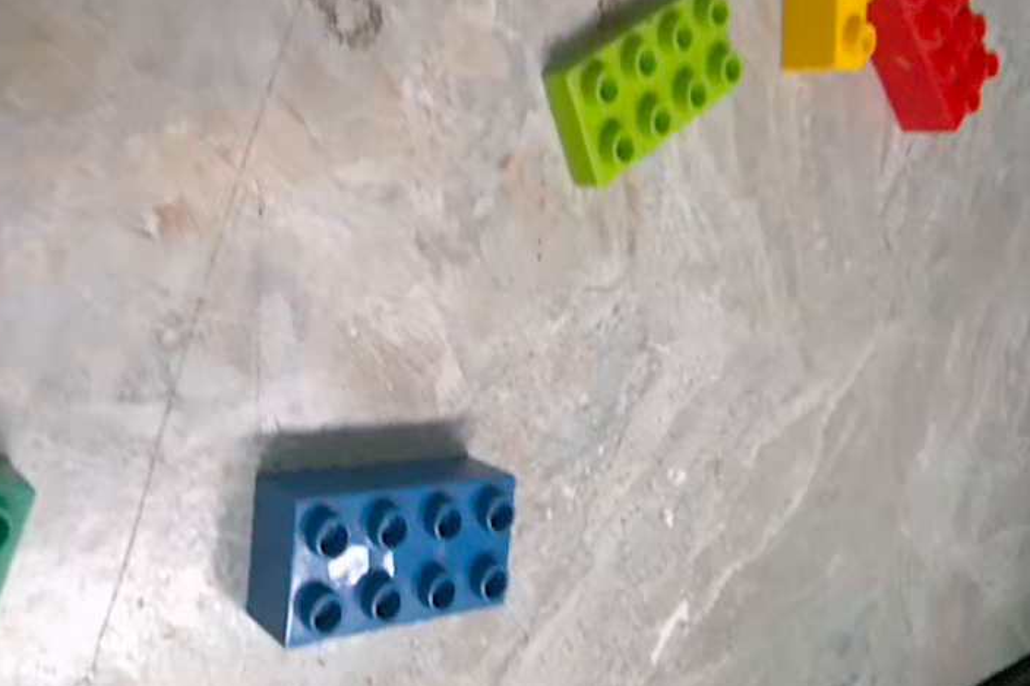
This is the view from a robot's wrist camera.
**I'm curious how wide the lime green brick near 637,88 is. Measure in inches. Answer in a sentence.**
The width of the lime green brick near 637,88 is 1.2 inches.

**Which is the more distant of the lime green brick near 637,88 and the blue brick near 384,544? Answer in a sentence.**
Given the lime green brick near 637,88 and the blue brick near 384,544, the farther one from the lens is the lime green brick.

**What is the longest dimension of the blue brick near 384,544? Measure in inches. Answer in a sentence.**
The object referred to as the blue brick near 384,544 is roughly 2.5 inches long.

